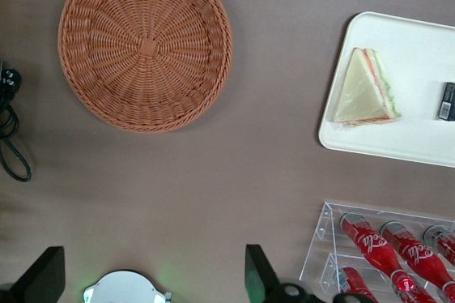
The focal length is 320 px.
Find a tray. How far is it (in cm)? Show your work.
Location: (418, 50)
Edges: (386, 156), (407, 18)
Apparent span = √((407 - 386)² + (156 - 18)²) = 140 px
Actual span ≈ 27.0 cm
Distance = focal length · actual span / apparent span = 320 · 27.0 / 140 = 61.7 cm
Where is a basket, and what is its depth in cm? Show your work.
Location: (144, 40)
Edges: (58, 43), (231, 43)
Apparent span = 231 - 58 = 173 px
Actual span ≈ 28.8 cm
Distance = focal length · actual span / apparent span = 320 · 28.8 / 173 = 53.3 cm
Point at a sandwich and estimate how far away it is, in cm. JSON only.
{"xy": [365, 103], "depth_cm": 54.6}
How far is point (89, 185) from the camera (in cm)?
65.9
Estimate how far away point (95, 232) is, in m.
0.692
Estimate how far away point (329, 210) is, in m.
0.680
